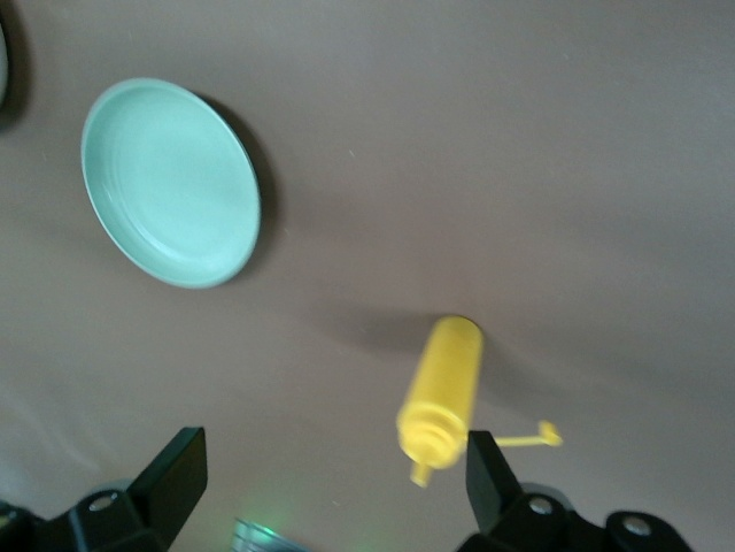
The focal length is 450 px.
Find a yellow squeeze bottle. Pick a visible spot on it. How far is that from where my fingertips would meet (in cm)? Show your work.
Where the fingertips would meet: pixel (341, 440), depth ≈ 16.4 cm
Yellow squeeze bottle: pixel (434, 416), depth ≈ 29.9 cm
Forward = object depth − fingertip depth = 29.9 − 16.4 = 13.5 cm
Right of the fingertips ≈ 5.4 cm
Down from the fingertips ≈ 3.4 cm
Total distance = √(forward² + right² + down²) = √(13.5² + 5.4² + 3.4²) = 14.9 cm
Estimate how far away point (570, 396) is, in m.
0.417
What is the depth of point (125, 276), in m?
0.525
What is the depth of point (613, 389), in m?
0.402
